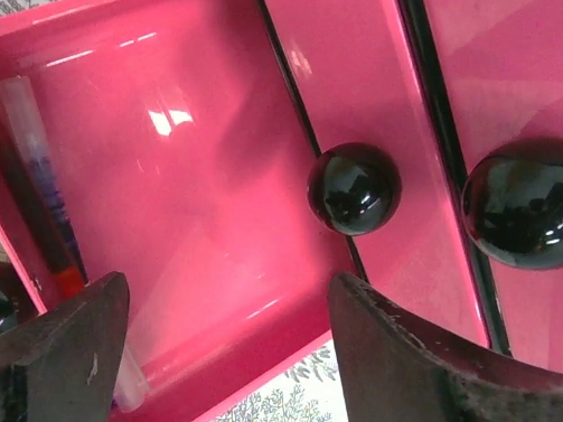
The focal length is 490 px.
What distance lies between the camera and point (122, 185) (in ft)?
0.657

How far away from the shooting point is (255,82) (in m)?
0.227

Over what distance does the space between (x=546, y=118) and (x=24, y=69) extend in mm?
169

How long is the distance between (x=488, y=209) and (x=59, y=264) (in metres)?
0.146

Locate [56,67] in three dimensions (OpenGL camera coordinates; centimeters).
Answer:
(-8.7, 5.6, -18.0)

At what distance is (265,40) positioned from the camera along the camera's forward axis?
226mm

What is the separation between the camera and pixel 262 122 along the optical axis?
23.2 cm

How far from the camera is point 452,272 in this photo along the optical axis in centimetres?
16.7

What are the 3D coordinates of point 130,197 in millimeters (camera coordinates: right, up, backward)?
(-65, 6, -203)

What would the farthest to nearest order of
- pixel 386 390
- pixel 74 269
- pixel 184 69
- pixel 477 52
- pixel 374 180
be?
pixel 184 69 > pixel 74 269 > pixel 374 180 > pixel 477 52 > pixel 386 390

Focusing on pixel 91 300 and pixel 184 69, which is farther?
pixel 184 69

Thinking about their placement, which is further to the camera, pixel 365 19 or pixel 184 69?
pixel 184 69

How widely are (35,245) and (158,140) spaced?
0.224ft

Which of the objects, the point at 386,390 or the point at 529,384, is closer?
the point at 529,384

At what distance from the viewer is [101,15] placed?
0.171 meters

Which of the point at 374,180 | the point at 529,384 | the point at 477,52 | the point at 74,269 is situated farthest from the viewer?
the point at 74,269

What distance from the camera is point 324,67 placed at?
162 millimetres

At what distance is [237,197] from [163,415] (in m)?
0.103

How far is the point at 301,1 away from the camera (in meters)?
0.154

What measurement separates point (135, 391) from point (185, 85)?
136 millimetres

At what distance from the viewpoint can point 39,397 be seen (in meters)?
0.077

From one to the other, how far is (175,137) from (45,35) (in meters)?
0.066

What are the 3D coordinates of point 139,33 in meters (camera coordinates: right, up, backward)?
(-0.059, 0.073, -0.195)
